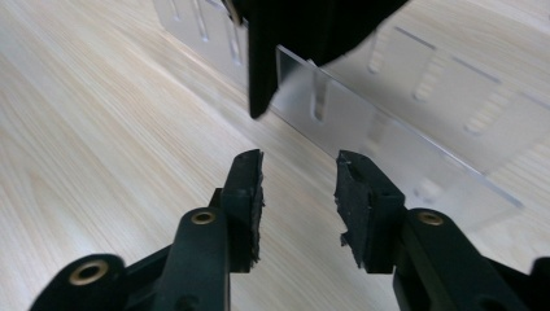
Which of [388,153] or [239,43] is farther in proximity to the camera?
[239,43]

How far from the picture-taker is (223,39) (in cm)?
20.6

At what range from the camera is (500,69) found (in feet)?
0.832

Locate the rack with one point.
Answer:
(414, 130)

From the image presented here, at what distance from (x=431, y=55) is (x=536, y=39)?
19.5 centimetres

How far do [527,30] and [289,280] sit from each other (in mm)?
336

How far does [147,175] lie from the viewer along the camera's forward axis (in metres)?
0.197

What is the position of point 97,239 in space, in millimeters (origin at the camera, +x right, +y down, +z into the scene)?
(-110, 53, 175)

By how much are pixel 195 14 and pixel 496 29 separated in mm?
292

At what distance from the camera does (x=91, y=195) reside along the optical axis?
0.189 meters

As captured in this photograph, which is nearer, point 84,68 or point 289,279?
point 289,279

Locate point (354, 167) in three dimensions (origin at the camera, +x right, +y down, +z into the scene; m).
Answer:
(0.026, 0.004, 0.090)

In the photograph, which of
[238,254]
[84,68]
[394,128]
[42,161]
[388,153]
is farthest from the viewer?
[84,68]

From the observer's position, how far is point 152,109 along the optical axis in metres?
0.226

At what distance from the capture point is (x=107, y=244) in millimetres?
173

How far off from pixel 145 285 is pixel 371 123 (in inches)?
5.16

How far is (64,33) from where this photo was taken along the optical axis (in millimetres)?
271

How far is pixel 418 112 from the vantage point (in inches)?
8.15
